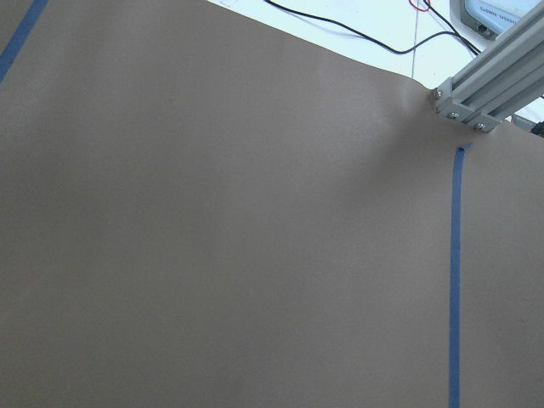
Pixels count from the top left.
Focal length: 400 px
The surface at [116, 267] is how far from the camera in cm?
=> 27.1 cm
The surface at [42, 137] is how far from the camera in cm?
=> 28.4 cm
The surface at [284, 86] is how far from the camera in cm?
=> 36.2 cm
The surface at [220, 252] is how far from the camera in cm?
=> 29.6 cm
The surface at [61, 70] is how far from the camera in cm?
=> 30.4 cm
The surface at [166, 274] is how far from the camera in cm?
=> 27.9 cm
